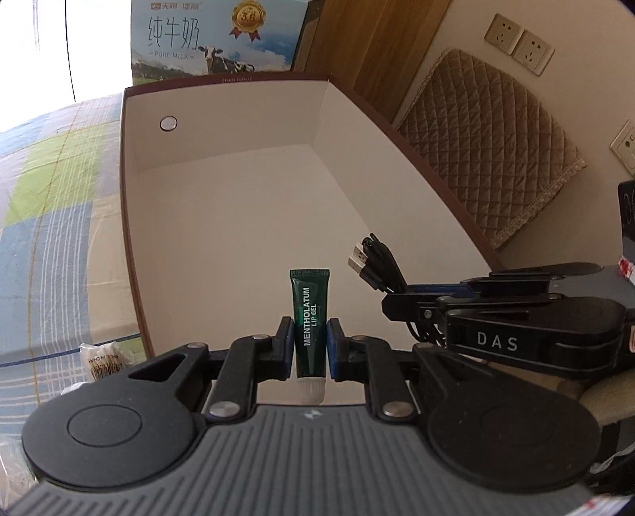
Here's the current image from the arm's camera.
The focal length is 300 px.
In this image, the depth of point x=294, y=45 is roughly 31.4 centimetres.
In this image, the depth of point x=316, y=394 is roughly 13.6 centimetres.
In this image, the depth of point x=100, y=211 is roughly 27.3 centimetres.
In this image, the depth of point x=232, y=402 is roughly 6.3 centimetres.
